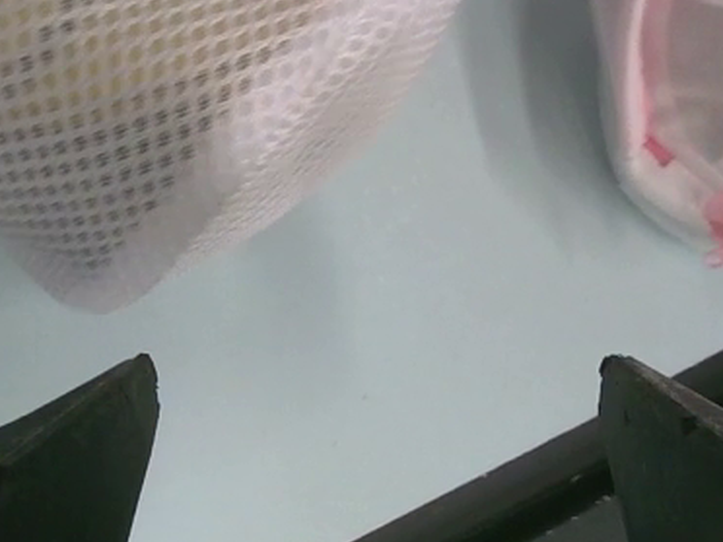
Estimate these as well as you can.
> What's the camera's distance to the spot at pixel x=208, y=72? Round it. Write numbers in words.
Fourteen centimetres.
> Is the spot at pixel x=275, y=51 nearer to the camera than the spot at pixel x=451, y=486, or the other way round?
The spot at pixel x=275, y=51.
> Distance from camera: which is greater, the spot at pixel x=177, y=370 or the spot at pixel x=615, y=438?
The spot at pixel x=177, y=370.
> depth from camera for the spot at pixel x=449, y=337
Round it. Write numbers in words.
Thirty-three centimetres.
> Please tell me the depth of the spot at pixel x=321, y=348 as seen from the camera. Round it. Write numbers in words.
Thirty-one centimetres.
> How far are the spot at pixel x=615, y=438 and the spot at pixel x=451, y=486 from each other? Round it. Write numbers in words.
Twenty-one centimetres.
